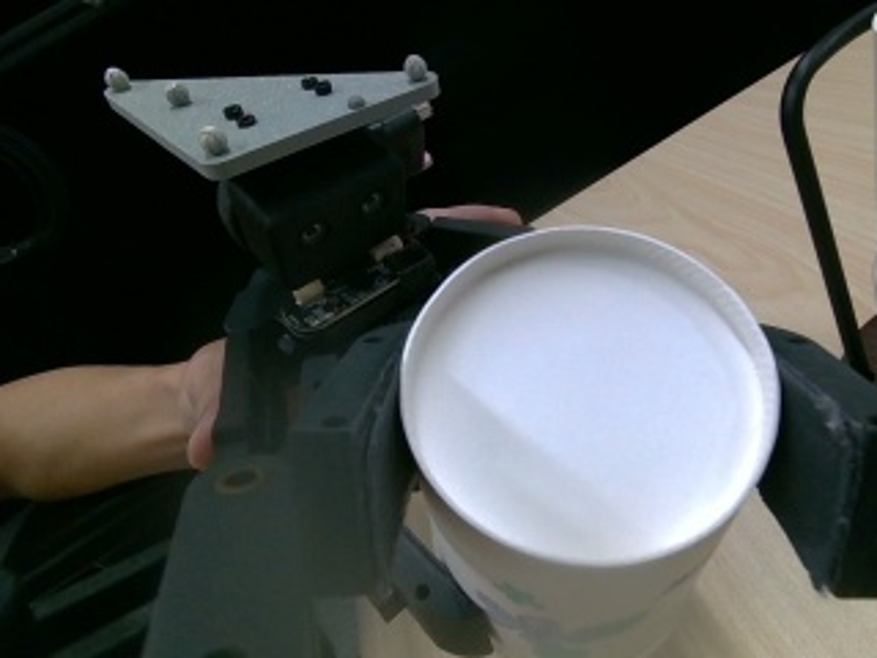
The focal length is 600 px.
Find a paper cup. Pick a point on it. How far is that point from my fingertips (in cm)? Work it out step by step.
Where the fingertips would meet: at (572, 363), depth ≈ 11.2 cm
Paper cup: at (593, 385), depth ≈ 8.0 cm
Ahead = object depth - fingertip depth = 8.0 - 11.2 = -3.2 cm
Right of the fingertips ≈ 0.0 cm
Down from the fingertips ≈ 0.1 cm
Straight-line distance = √(ahead² + right² + down²) = √((-3.2)² + 0.0² + 0.1²) = 3.2 cm
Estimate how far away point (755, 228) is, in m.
0.341
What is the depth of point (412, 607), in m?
0.115
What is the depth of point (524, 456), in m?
0.076
